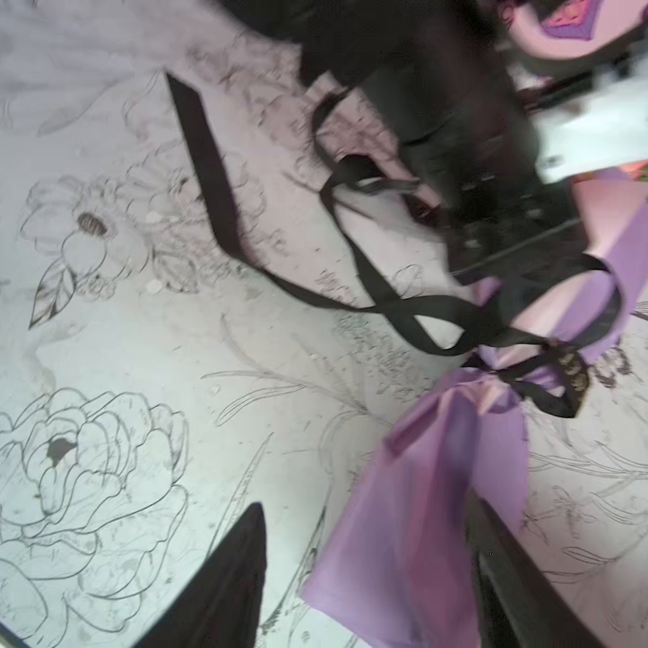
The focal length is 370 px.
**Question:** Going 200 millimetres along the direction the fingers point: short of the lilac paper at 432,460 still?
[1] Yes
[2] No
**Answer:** 2

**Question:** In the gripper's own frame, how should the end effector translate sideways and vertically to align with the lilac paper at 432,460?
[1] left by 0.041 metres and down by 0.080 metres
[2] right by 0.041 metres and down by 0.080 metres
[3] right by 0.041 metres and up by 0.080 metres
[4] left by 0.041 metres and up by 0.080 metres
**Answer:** 2

